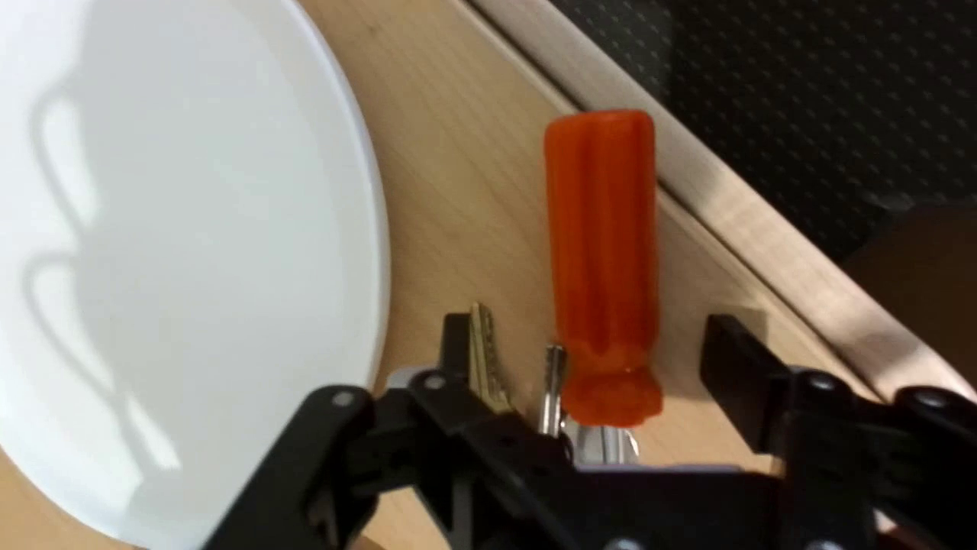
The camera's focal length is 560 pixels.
**Question:** Which object, the silver key at pixel <550, 389> or the screwdriver, has more distance to the camera?
**Answer:** The silver key

**Question:** How long is the screwdriver from one end to the other, in mm?
**Answer:** Approx. 89 millimeters

**Question:** Please work out how wide the screwdriver is. (in mm)
**Answer:** Approx. 30 millimeters

**Question:** The brass key at pixel <485, 356> or the white plate, which one's closer?
**Answer:** The brass key

**Question:** Please estimate how far the silver key at pixel <550, 389> lies from the white plate at pixel <229, 229>. (in mm)
**Answer:** Approx. 137 millimeters

**Question:** Roughly how far is the screwdriver at pixel <607, 252> from the brass key at pixel <485, 356> in the actual scene, in mm?
**Answer:** Approx. 54 millimeters

